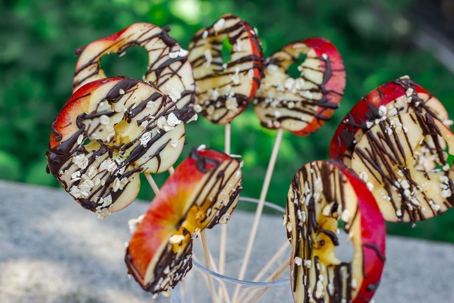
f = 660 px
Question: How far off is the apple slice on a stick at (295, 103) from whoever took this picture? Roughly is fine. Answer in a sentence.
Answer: The apple slice on a stick at (295, 103) sits about 46 centimeters away.

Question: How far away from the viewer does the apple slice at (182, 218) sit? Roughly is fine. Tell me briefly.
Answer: Around 33 centimeters.

